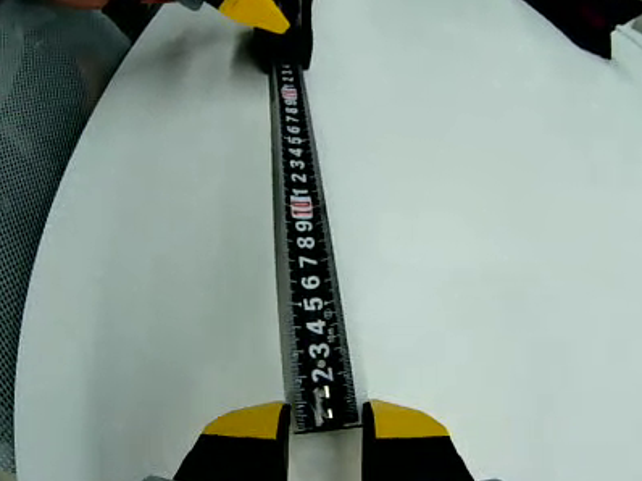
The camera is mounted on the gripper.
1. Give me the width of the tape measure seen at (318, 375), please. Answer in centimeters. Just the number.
2.7
